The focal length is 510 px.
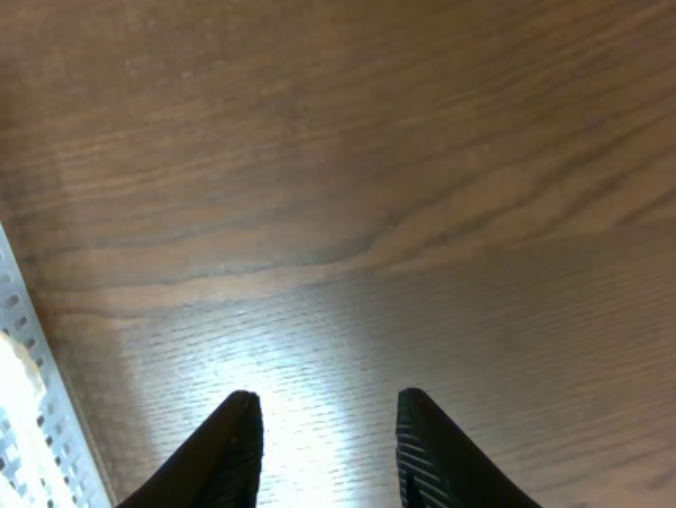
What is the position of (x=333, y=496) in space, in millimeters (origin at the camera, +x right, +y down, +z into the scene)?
(-4, 160, 341)

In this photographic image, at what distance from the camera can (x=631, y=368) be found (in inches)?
12.58

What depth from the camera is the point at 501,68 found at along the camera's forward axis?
0.276 meters

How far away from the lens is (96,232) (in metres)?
0.297

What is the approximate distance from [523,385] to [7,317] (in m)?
0.309

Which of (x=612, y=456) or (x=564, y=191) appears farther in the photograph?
(x=612, y=456)

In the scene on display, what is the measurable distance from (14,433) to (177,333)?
10.2 cm

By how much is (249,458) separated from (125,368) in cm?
25.7

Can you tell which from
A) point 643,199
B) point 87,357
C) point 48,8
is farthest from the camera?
point 87,357

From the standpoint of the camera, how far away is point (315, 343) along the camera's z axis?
314mm

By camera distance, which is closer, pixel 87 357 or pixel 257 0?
pixel 257 0

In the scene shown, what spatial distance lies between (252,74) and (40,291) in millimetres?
184

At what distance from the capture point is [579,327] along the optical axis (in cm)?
31.3

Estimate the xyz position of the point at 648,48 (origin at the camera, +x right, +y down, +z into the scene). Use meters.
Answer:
(0.166, -0.110, 0.274)

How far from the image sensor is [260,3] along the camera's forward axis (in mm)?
267

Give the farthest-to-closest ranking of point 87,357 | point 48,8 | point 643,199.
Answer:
point 87,357 → point 643,199 → point 48,8

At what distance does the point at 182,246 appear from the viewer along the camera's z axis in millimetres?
299

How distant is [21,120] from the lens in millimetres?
281

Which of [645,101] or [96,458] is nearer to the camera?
[645,101]

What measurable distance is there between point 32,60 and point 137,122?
0.066 meters

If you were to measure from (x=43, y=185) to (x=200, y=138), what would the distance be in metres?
0.098

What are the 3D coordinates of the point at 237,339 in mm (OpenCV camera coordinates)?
(-62, 53, 314)

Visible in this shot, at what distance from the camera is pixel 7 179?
0.289 metres
